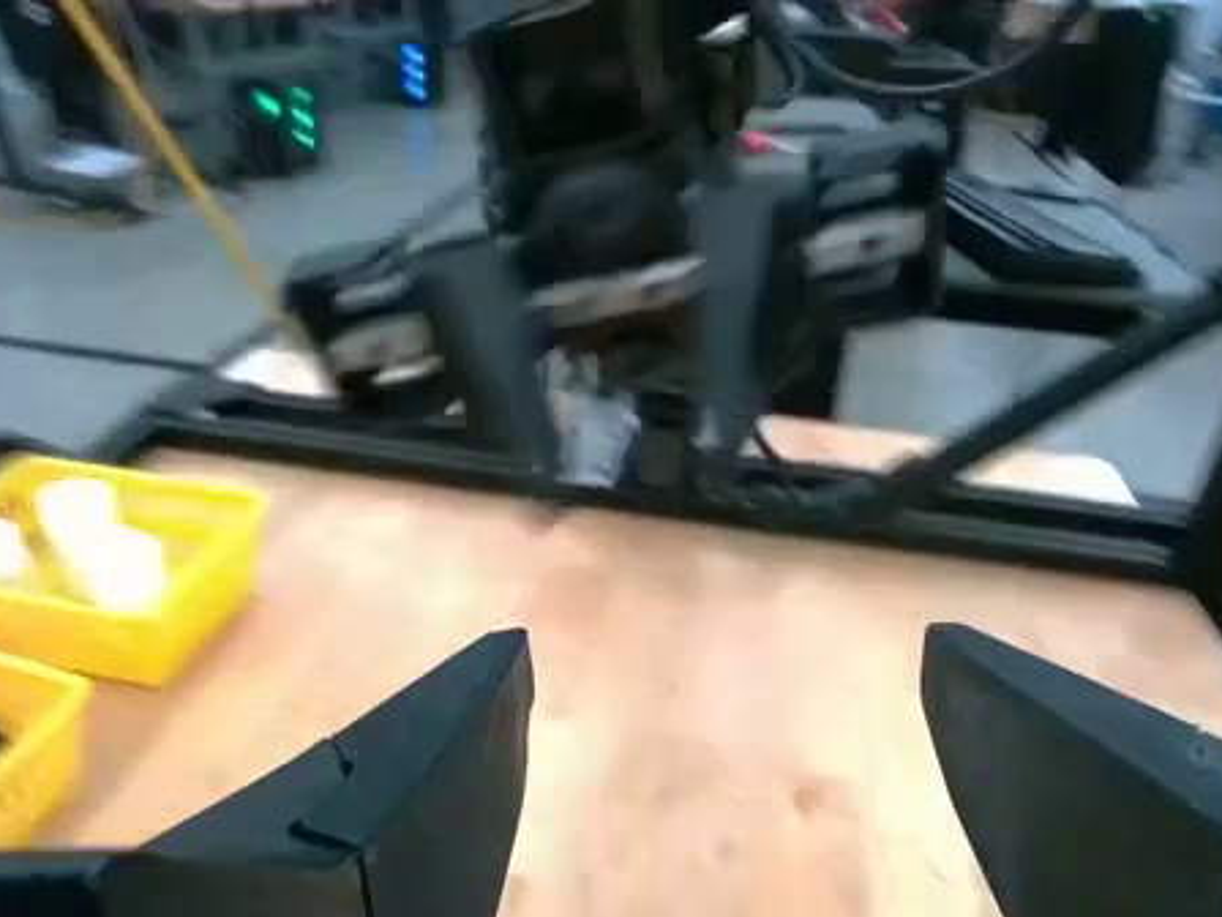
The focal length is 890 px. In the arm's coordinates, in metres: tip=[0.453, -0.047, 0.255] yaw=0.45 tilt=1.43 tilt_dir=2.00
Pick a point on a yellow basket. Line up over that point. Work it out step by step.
Yellow basket: at (129, 645)
Where the gripper would land: below the image
Offset right in the image ~ -0.240 m
Offset up in the image ~ 0.253 m
Image right, in the arm's axes = (cos(yaw), sin(yaw)) = (cos(0.45), sin(0.45)) = (0.900, 0.435)
Image up, in the arm's axes = (-sin(yaw), cos(yaw)) = (-0.435, 0.900)
Move = offset right * image right + offset up * image up = -0.240 * (0.900, 0.435) + 0.253 * (-0.435, 0.900) = (-0.326, 0.123) m
New position = tip + move = (0.453, -0.047) + (-0.326, 0.123) = (0.127, 0.076) m
Distance to move = sqrt((-0.326)**2 + 0.123**2) = 0.348 m
Lined up before moving (within 0.02 m)? 0.348 >= 0.02, so no
